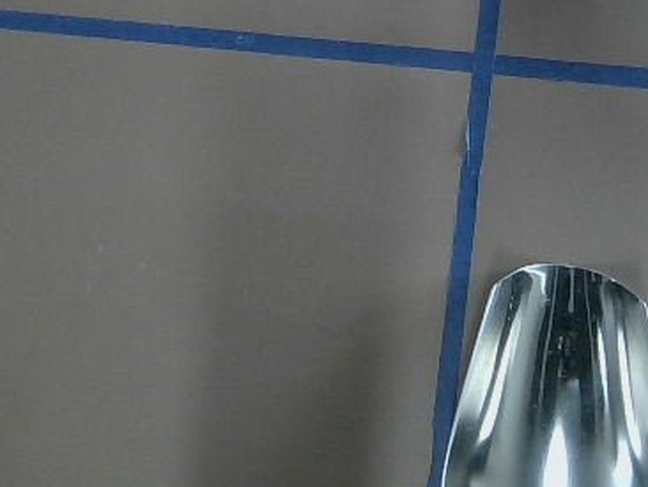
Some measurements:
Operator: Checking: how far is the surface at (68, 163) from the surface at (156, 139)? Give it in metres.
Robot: 0.048
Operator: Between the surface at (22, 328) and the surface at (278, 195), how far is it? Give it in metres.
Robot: 0.147
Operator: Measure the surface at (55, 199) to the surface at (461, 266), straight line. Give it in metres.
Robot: 0.208
